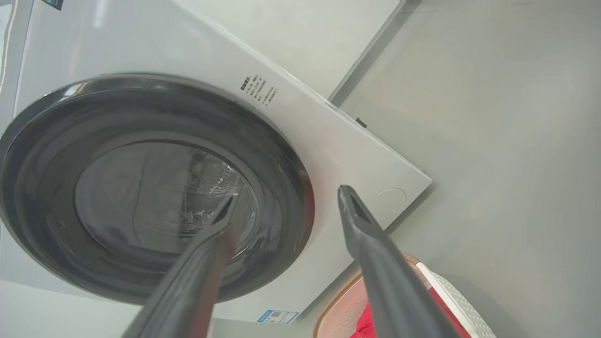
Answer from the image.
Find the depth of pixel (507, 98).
46.3 centimetres.

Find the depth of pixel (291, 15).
77.6 centimetres.

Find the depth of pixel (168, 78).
29.6 centimetres.

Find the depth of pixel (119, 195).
40.3 centimetres.

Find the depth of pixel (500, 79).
48.8 centimetres.

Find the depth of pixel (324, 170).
44.2 centimetres.

